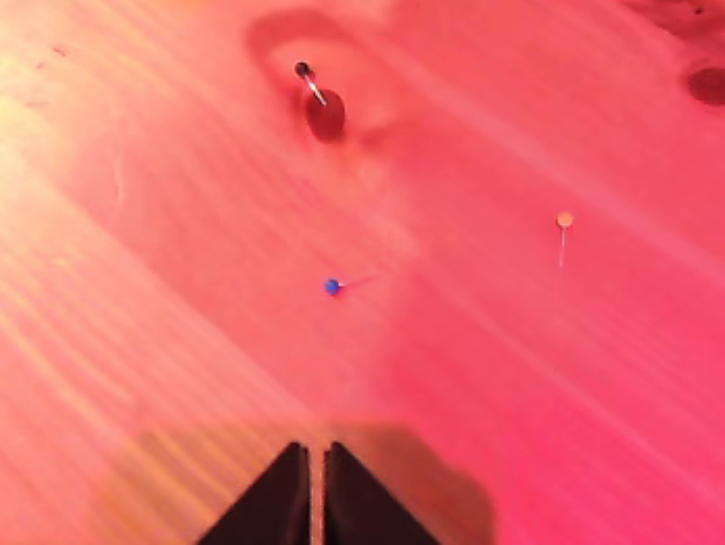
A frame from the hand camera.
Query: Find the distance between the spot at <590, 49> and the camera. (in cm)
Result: 26.1
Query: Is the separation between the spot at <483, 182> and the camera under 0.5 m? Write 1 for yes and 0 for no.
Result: 1
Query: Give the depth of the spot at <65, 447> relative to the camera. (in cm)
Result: 23.9
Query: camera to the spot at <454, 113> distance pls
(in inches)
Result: 10.2
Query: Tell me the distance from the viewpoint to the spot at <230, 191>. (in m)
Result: 0.258
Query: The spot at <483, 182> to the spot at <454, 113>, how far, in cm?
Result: 2.2
